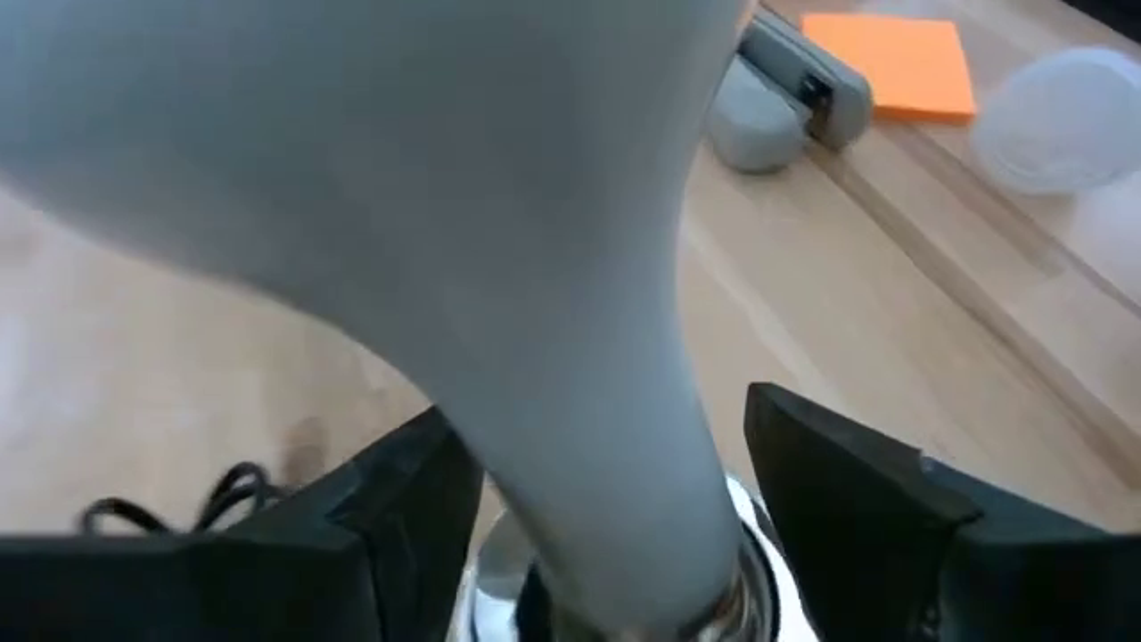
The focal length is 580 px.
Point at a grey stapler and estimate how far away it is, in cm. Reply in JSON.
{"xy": [794, 97], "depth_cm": 24.8}
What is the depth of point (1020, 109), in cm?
22.9
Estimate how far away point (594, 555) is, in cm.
8.6
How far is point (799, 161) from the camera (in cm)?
26.0
